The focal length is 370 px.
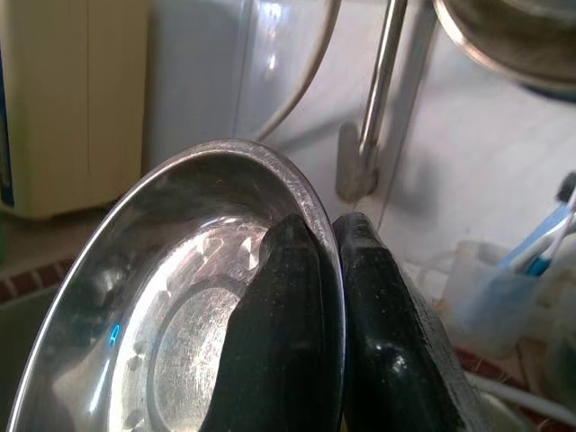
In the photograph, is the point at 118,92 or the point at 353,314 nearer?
the point at 353,314

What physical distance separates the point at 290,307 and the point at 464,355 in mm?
303

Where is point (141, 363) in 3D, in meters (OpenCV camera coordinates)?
(-0.068, 0.072, 0.168)

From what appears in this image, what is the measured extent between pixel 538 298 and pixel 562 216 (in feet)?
0.248

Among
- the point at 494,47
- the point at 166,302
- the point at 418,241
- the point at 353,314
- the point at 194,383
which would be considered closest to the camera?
the point at 353,314

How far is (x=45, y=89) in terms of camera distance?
0.325 meters

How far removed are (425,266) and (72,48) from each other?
0.407 metres

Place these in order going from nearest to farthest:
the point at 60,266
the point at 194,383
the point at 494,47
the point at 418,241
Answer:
1. the point at 194,383
2. the point at 494,47
3. the point at 60,266
4. the point at 418,241

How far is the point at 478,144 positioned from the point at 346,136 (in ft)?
0.424

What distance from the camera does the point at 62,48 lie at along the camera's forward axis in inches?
13.02

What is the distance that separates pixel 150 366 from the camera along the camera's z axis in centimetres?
16.5

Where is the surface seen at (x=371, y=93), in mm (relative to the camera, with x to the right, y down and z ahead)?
(77, -108, 334)

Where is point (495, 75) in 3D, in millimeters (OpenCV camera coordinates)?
(182, -118, 316)

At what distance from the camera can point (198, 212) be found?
170 millimetres

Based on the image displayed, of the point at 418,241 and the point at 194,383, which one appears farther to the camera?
the point at 418,241

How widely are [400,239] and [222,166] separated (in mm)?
283

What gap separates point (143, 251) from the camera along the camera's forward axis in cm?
18.0

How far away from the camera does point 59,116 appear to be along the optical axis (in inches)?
13.53

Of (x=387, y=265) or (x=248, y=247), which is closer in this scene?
(x=387, y=265)

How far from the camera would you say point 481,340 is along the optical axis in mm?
302

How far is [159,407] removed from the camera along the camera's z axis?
0.503 ft

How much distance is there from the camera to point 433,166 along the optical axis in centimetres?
35.3

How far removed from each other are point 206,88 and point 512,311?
39.2 cm
